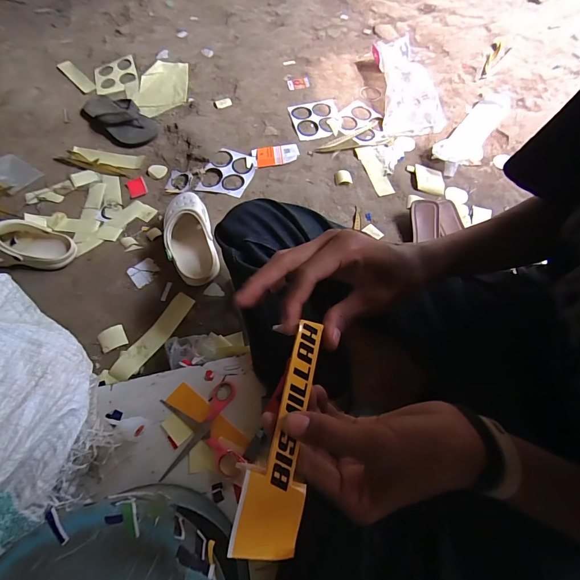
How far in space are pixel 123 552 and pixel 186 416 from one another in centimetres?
21.0

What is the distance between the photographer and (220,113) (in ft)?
3.181

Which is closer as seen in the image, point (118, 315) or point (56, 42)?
point (118, 315)

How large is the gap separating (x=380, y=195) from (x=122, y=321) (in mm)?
645

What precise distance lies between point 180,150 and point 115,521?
2.834ft

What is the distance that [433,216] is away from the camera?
30.29 inches

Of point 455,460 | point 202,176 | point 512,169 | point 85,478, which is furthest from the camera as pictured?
point 202,176

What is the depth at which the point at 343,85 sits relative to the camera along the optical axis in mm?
1021

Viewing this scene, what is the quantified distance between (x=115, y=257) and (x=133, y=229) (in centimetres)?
10.0

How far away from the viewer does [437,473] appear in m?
0.225

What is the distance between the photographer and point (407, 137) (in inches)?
36.57

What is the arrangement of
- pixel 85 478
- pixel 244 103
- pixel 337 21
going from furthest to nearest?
pixel 337 21 > pixel 244 103 > pixel 85 478

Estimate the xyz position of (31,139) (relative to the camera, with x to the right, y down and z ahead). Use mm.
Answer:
(-732, -424, 983)

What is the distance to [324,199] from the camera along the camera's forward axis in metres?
0.824

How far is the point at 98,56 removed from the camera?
1.149 metres

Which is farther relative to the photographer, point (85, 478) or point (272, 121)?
point (272, 121)

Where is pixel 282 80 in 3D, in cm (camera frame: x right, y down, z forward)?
(-2.3, -61.9, 102.7)

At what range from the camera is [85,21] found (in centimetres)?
123.0

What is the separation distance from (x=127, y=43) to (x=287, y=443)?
139.4cm

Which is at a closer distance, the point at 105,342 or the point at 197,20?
the point at 105,342

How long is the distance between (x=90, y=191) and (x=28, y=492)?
73.7 cm

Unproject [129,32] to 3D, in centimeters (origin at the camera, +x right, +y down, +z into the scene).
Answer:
(-54.6, -87.3, 118.1)

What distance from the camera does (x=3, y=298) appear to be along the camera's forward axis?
475mm
